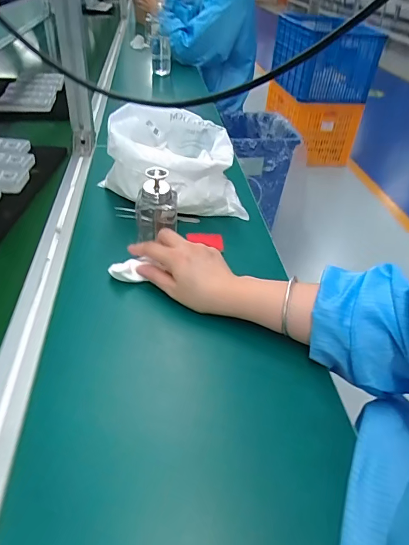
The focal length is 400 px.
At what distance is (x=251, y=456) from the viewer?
443 millimetres

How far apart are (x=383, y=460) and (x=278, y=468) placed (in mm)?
134

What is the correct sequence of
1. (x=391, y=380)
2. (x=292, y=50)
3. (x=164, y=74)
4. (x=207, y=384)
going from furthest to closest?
(x=292, y=50) → (x=164, y=74) → (x=207, y=384) → (x=391, y=380)

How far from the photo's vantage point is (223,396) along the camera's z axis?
0.458m

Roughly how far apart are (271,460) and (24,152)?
2.085ft

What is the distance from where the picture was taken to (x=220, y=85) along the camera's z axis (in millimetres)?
1532

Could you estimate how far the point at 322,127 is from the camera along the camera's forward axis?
2.606 meters

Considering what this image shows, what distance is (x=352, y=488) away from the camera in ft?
1.041

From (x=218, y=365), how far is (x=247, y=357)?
35 millimetres

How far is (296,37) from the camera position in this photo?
2.358m

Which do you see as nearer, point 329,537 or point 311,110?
point 329,537

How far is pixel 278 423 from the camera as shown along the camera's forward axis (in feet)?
1.443

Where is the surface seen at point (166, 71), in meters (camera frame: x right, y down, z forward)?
(-0.123, -0.654, 1.290)

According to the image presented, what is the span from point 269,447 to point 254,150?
1135 mm

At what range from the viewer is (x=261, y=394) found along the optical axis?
446mm

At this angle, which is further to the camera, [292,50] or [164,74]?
[292,50]

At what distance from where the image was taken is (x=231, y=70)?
1.543 meters

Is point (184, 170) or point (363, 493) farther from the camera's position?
point (184, 170)

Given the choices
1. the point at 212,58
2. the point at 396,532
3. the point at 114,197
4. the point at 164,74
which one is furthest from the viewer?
the point at 212,58

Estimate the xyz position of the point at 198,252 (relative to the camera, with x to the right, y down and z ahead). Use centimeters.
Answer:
(-0.7, -2.4, 47.6)

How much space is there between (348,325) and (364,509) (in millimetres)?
159

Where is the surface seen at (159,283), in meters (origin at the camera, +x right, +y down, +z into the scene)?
(-0.054, 0.013, 0.480)

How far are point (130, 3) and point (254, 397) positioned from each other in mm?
2098
